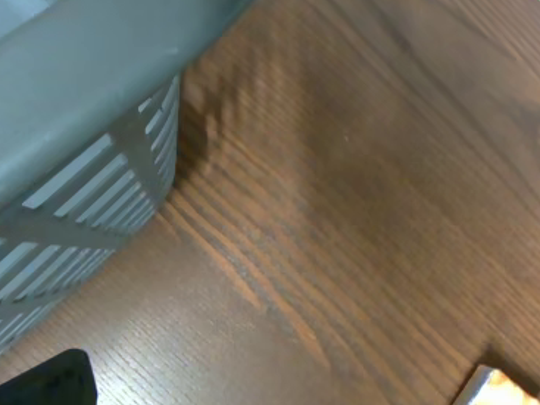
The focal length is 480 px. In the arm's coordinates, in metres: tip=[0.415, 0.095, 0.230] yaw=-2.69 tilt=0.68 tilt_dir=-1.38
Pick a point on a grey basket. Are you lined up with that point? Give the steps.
Grey basket: at (11, 142)
Going straight down, the gripper lands at: (244, 324)
Offset right in the picture: about -0.055 m
Offset up in the picture: about 0.040 m
Picture right, in the arm's axes = (cos(yaw), sin(yaw)) = (cos(-2.69), sin(-2.69)) = (-0.900, -0.436)
Picture up, in the arm's axes = (-sin(yaw), cos(yaw)) = (0.436, -0.900)
Move = offset right * picture right + offset up * picture up = -0.055 * (-0.900, -0.436) + 0.040 * (0.436, -0.900) = (0.067, -0.012) m
Goal = tip + move = (0.415, 0.095) + (0.067, -0.012) = (0.482, 0.083) m
Distance to move = sqrt(0.067^2 + (-0.012)^2) = 0.068 m
Lined up (within 0.02 m)? 0.068 >= 0.02, so no
